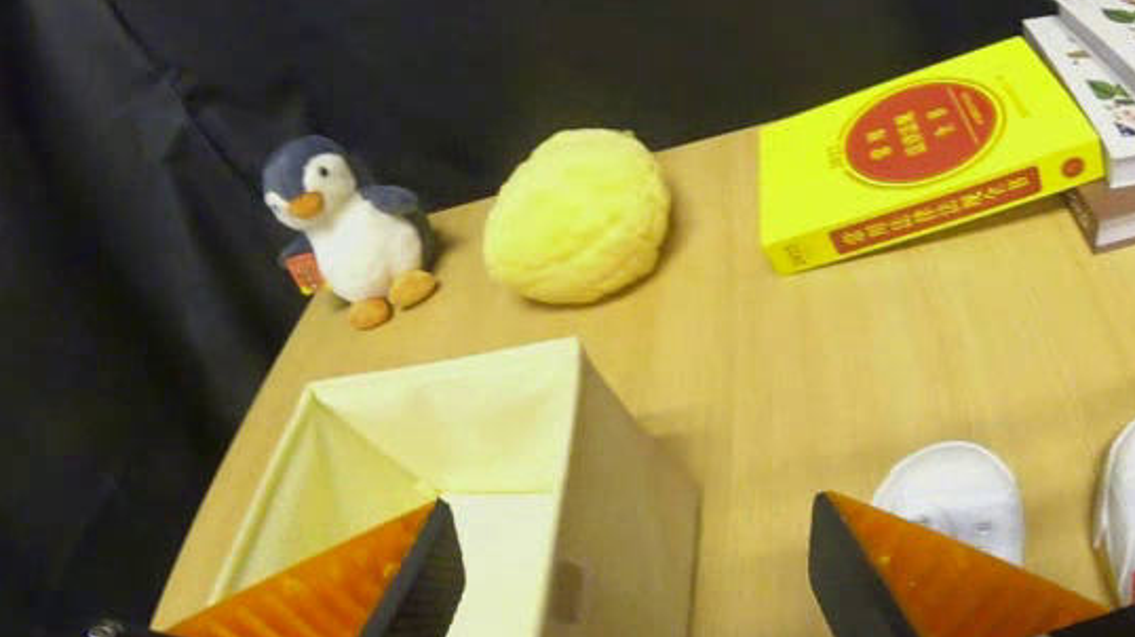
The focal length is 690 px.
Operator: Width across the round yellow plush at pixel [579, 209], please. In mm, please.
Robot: 138
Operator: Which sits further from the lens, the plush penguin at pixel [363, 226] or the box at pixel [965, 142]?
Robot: plush penguin
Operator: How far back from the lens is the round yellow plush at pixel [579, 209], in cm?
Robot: 53
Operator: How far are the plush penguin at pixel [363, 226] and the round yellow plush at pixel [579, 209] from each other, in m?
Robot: 0.27
